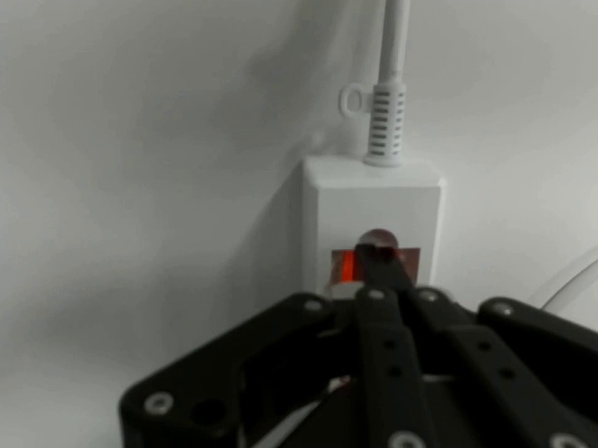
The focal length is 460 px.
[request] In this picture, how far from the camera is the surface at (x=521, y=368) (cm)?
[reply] Roughly 9 cm from the viewpoint.
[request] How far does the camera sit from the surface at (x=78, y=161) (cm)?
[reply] 19 cm, roughly.
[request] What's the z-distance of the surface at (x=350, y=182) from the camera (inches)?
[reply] Roughly 6 in.
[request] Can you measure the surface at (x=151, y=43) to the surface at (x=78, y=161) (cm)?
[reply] Roughly 6 cm.
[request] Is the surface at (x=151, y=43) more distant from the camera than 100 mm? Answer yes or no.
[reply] yes
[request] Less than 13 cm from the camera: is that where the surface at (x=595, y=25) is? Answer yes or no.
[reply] no
